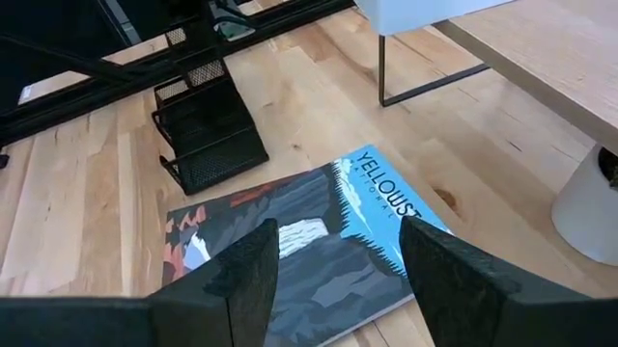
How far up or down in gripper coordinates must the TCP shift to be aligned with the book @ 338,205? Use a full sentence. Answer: In the gripper's own frame, the vertical correction needed to align with the book @ 338,205 is 7.8 cm down.
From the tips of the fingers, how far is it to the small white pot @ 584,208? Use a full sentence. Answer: The gap between the jaw tips and the small white pot @ 584,208 is about 22.1 cm.
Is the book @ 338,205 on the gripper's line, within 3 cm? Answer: no
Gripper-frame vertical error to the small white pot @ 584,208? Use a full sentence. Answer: The TCP, moving up or down in the end effector's frame to center on the small white pot @ 584,208, needs to go 4.6 cm down.
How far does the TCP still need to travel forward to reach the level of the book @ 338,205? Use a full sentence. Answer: To be level with the book @ 338,205, the gripper must still advance 17.8 cm.
